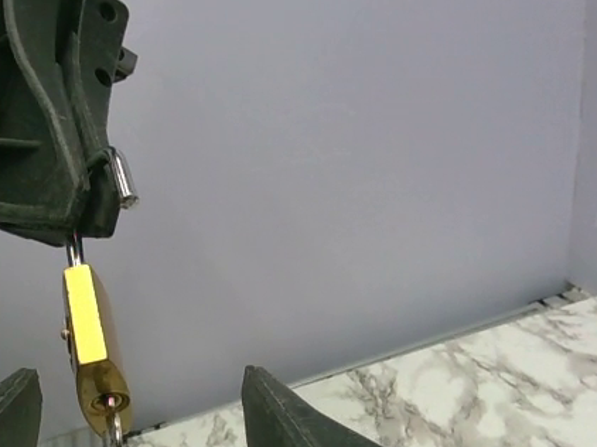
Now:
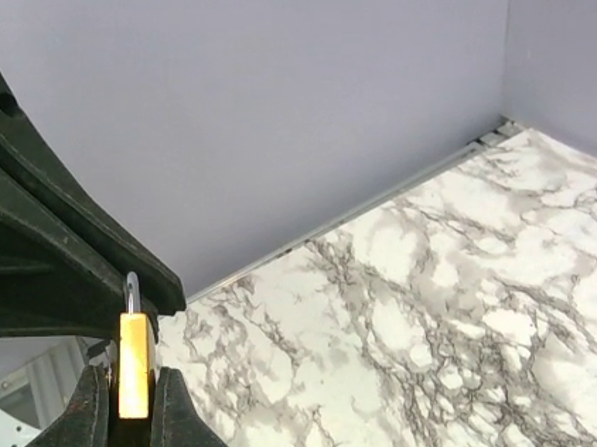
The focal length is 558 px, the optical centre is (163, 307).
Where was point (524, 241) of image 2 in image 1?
[582, 404]
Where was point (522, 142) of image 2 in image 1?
[588, 308]
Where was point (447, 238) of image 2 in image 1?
[498, 389]
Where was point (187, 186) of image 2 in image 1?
[236, 292]
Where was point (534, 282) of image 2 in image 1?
out of view
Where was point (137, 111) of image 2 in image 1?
[199, 213]
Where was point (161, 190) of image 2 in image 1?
[210, 292]
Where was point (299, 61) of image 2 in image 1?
[359, 194]
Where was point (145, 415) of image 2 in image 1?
moved
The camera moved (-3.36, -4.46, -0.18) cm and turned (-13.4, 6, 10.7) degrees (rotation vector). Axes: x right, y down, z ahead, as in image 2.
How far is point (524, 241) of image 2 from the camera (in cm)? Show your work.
Match in image 1: (582, 404)
Lens distortion: too large to triangulate
Depth by eye ≈ 68.7 cm
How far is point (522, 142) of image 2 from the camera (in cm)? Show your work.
Match in image 1: (588, 308)
Lens distortion: too large to triangulate
Depth by eye ≈ 79.1 cm
